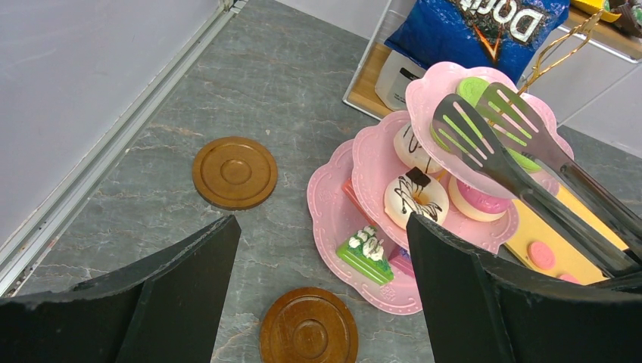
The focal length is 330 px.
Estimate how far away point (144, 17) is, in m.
0.455
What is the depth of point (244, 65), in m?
0.549
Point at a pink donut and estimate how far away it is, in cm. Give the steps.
Location: (482, 207)
Edges: (449, 192), (503, 214)
Apparent size = sqrt((503 - 449)**2 + (214 - 192)**2) = 58 px
True size ~ 6.2 cm
Depth = focal length * true size / apparent size = 330 * 6.2 / 58 = 35.3 cm
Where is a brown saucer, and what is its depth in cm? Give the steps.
Location: (235, 164)
Edges: (192, 173), (276, 173)
Apparent size = 276 - 192 = 84 px
True size ~ 10.7 cm
Depth = focal length * true size / apparent size = 330 * 10.7 / 84 = 42.0 cm
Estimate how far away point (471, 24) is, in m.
0.382
